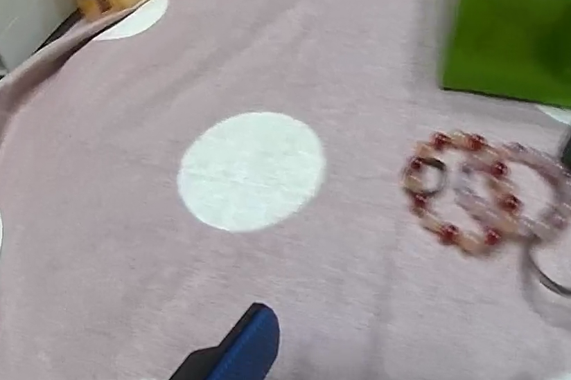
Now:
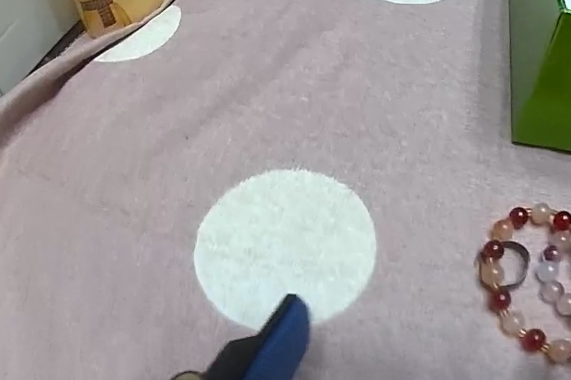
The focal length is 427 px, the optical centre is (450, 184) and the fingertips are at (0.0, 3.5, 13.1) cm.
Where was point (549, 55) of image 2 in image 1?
[460, 10]
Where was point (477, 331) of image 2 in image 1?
[401, 226]
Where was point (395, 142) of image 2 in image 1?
[342, 90]
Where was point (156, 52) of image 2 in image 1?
[147, 31]
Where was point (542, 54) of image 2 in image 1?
[457, 11]
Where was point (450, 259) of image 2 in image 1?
[381, 173]
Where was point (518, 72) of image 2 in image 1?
[446, 31]
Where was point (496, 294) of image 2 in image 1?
[418, 198]
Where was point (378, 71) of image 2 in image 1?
[330, 38]
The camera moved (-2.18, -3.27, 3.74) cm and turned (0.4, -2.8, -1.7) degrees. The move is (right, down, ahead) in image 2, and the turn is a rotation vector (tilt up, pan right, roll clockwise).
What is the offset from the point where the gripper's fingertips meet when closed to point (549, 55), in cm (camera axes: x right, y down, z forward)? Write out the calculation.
In image 1: (460, 10)
Lens distortion: too large to triangulate
Depth by eye ~ 15.4 cm
Right of the camera ~ 3.8 cm
Down from the camera ~ -4.9 cm
From the fingertips = (right, down, depth) - fingertips = (3.8, -4.9, 15.4) - (0.0, 3.5, 13.1) = (3.8, -8.4, 2.3) cm
Between the fingers? no
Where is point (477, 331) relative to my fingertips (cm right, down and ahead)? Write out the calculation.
In image 1: (401, 226)
Lens distortion: small
Without the rotation = (401, 226) rotated by (-0.4, 2.8, 1.7) degrees = (421, 228)
Shift in y = 228 - 331 = -103 px
Pixels from centre = 228 - 184 = 44 px
Depth = (focal length * move down - pixels from centre * move ahead) / shift = (427 * (-3.27) - 44 * 3.74) / (-103) = (-1396.29 - 164.56) / (-103) = -1560.85 / (-103) = 15.2 cm
Right of the camera ~ 1.0 cm
Down from the camera ~ 5.4 cm
From the fingertips = (right, down, depth) - fingertips = (1.0, 5.4, 15.2) - (0.0, 3.5, 13.1) = (1.0, 1.9, 2.1) cm
Between the fingers? no
